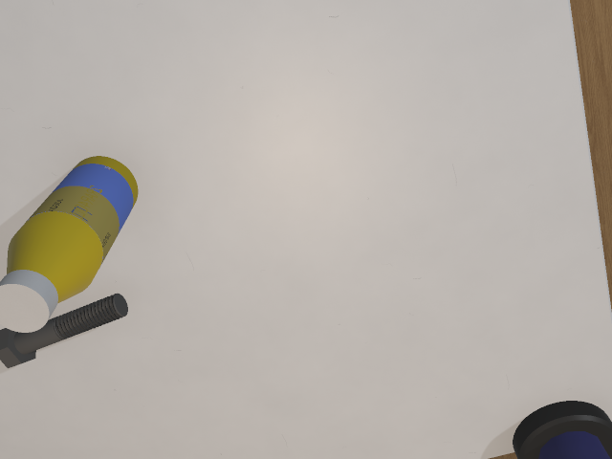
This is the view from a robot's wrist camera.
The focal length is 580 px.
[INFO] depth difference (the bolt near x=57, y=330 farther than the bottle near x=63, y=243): 5 inches
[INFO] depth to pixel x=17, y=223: 17 inches
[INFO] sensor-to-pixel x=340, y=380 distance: 20 inches
